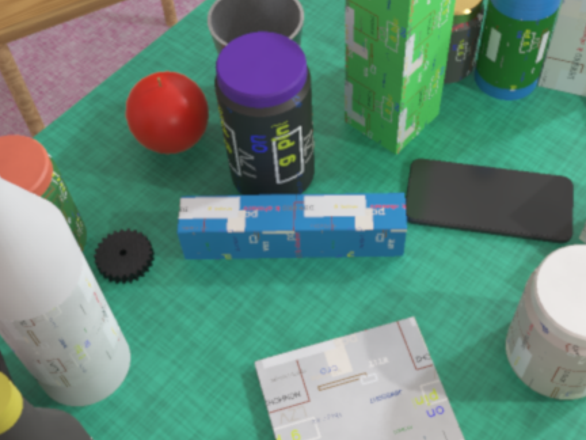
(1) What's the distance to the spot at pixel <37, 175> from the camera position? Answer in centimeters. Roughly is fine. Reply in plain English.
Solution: The camera is 65 centimeters from the spot at pixel <37, 175>.
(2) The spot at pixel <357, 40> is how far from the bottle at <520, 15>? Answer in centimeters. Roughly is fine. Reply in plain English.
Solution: Around 15 centimeters, point to point.
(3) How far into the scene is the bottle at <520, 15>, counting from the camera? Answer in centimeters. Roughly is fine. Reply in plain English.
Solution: The bottle at <520, 15> sits about 74 centimeters away.
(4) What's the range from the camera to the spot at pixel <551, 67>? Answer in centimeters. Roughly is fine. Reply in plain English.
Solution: Depth: 81 centimeters.
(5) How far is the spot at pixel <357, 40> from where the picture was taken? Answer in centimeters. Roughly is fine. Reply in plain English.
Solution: Around 72 centimeters.
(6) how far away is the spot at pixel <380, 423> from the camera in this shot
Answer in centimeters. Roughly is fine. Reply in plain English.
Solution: The camera is 63 centimeters from the spot at pixel <380, 423>.
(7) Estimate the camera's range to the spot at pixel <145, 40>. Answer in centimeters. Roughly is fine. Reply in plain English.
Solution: Estimated at 191 centimeters.
